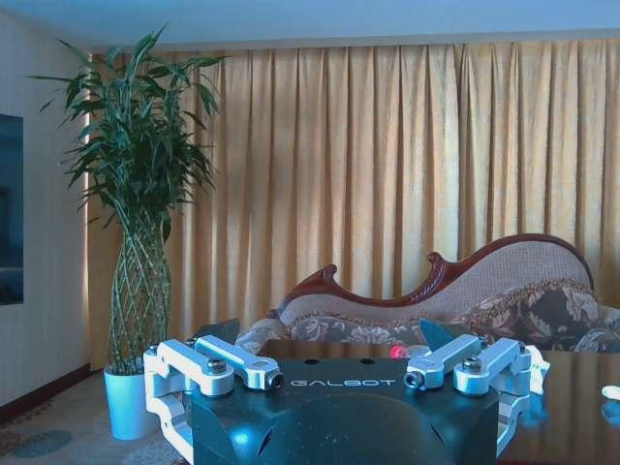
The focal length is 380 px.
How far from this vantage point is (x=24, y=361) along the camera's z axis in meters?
2.26

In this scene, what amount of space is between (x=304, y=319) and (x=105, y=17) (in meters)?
2.03

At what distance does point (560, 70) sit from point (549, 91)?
0.15 m

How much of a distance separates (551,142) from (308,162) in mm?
1641

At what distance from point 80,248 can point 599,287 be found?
3556mm

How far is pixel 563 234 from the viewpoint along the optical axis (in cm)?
250.7

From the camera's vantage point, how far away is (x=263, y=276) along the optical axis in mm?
2707

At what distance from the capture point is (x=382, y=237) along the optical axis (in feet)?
8.55

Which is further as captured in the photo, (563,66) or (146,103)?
(563,66)

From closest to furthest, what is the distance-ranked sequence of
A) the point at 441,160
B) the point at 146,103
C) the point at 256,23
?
the point at 146,103, the point at 256,23, the point at 441,160

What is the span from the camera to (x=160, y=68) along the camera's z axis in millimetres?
2076

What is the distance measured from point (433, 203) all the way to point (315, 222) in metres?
0.81

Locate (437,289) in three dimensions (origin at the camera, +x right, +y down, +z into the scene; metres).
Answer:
(0.675, 0.279, 2.055)

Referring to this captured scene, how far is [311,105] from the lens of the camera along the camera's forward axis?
264.7 cm

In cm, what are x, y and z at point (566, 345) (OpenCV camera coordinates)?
(112.1, 47.6, 167.1)

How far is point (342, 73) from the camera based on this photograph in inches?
103.38

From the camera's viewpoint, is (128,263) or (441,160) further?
(441,160)

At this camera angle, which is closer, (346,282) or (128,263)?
(128,263)

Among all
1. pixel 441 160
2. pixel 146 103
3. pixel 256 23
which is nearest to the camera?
pixel 146 103

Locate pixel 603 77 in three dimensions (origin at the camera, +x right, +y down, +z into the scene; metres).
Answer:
(1.917, -1.052, 2.499)

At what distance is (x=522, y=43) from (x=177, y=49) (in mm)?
2359

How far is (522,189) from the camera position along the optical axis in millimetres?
2564

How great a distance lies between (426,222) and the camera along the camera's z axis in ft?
8.46
